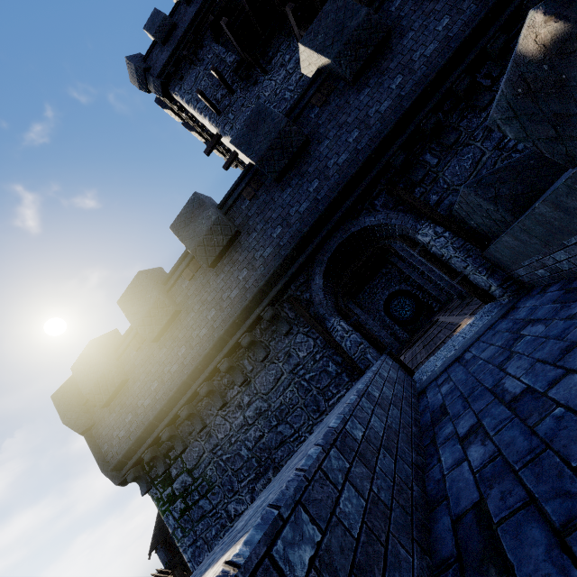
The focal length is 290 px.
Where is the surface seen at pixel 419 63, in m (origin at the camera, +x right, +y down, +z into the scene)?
(3.02, -5.19, 6.65)

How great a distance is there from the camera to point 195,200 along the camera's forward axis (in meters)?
8.23

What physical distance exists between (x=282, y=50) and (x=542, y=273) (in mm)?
15566

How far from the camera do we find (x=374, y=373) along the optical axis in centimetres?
493

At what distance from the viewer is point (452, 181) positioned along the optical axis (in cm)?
660

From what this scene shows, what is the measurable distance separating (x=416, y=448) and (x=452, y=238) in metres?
4.64

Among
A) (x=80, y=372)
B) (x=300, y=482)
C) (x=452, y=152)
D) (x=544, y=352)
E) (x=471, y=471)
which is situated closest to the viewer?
(x=300, y=482)

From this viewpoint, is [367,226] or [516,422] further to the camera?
[367,226]

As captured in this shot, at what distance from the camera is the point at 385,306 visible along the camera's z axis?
2497 centimetres

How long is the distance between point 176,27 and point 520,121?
21.2 meters

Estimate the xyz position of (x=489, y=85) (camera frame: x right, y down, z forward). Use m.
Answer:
(4.51, -4.57, 6.49)

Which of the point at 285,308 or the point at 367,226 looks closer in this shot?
the point at 367,226

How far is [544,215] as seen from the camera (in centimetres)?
337

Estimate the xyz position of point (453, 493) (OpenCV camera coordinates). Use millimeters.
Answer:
(1331, 1650, 2320)

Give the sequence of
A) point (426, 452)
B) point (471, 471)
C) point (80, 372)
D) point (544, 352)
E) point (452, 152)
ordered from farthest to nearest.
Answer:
1. point (80, 372)
2. point (452, 152)
3. point (426, 452)
4. point (544, 352)
5. point (471, 471)

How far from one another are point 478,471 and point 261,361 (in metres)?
6.03

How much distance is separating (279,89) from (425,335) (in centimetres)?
1457

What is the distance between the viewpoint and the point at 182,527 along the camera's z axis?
8.56 metres

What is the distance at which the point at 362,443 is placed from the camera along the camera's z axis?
2.59 metres

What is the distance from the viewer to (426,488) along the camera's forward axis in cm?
272

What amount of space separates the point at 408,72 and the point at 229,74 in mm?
12346

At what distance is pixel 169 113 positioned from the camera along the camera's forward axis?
787 inches
